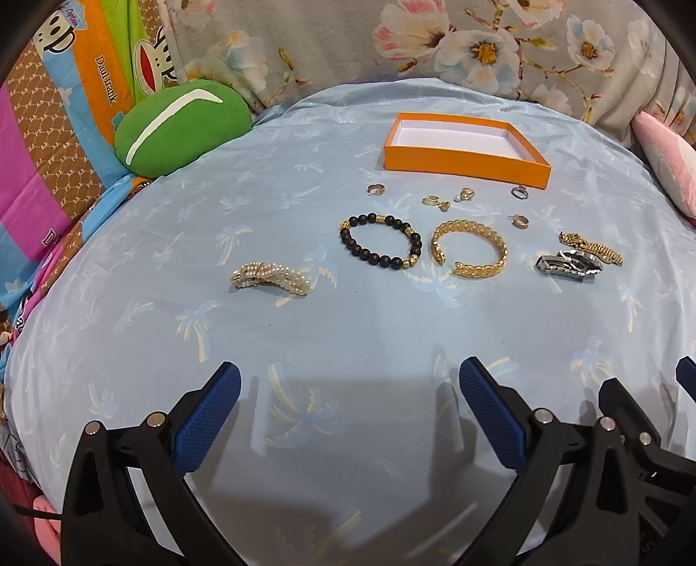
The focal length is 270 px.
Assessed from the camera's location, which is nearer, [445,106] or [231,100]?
[445,106]

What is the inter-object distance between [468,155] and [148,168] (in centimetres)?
62.1

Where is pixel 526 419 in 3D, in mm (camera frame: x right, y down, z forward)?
(56, 43, 62)

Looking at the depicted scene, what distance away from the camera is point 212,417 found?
0.081 m

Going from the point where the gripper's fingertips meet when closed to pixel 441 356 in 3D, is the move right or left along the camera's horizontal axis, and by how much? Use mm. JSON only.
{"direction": "right", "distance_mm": 50}

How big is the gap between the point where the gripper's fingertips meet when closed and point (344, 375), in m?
0.014

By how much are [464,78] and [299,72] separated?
403mm

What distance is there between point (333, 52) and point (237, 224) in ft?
1.745

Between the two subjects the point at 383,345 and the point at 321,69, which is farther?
the point at 321,69

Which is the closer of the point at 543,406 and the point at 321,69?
the point at 543,406

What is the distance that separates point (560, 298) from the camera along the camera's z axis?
14.3 cm

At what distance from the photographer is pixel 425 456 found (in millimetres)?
98

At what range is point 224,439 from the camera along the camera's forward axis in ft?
0.363

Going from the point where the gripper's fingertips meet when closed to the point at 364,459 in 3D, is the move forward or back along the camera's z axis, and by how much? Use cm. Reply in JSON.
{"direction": "back", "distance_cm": 2.9}

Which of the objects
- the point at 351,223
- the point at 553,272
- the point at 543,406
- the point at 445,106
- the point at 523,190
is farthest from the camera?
the point at 445,106

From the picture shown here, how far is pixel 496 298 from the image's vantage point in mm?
152

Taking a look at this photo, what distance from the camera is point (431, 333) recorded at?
0.469 ft

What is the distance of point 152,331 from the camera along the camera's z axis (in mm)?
166

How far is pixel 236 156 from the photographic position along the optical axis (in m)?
0.432

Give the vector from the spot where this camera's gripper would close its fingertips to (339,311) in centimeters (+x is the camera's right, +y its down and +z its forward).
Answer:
(-0.4, -1.7, 3.1)

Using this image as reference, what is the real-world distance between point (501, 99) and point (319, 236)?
543 millimetres

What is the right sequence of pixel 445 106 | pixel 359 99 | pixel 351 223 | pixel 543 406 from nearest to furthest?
pixel 543 406 < pixel 351 223 < pixel 445 106 < pixel 359 99

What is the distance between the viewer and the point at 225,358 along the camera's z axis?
147mm

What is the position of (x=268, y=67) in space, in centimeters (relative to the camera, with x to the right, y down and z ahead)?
(-20.0, -54.2, 49.0)

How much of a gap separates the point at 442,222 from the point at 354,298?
0.108m

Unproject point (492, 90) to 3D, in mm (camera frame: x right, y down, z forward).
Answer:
(360, -477, 464)

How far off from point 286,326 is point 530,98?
77.5 centimetres
